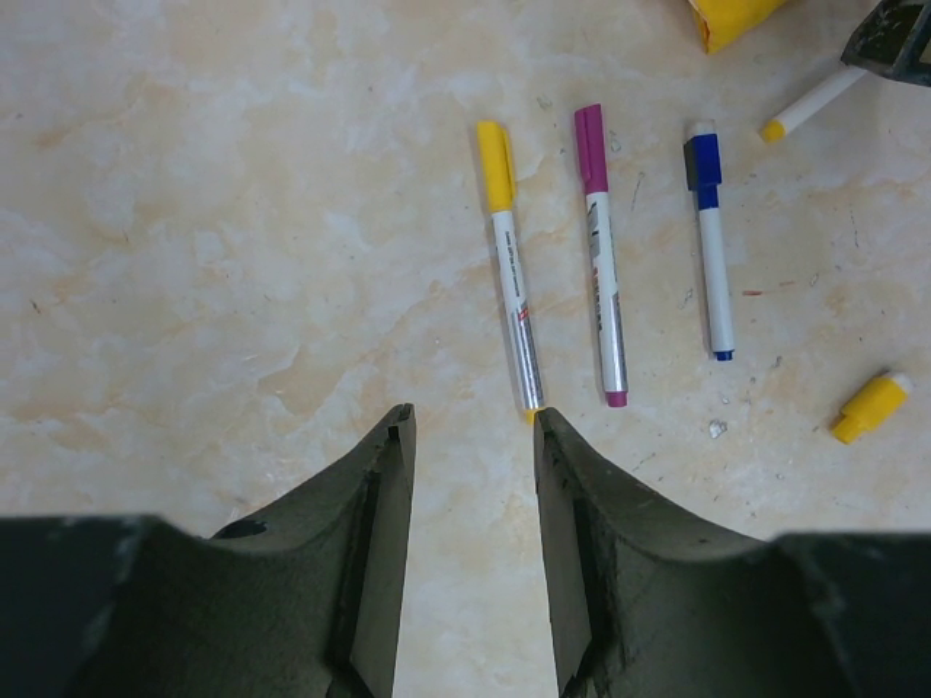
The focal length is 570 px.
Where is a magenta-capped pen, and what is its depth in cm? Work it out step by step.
Location: (589, 130)
Endpoints: (587, 108), (616, 406)
Size in the image = √((616 − 587)² + (406 − 108)²) = 299 px
Actual size ≈ 13.7 cm
Depth = focal length × actual size / size in the image = 570 × 13.7 / 299 = 26.1 cm
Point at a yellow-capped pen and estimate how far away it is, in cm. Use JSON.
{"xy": [492, 137], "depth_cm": 25.9}
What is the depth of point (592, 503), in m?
0.085
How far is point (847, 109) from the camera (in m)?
0.267
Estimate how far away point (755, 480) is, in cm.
27.3
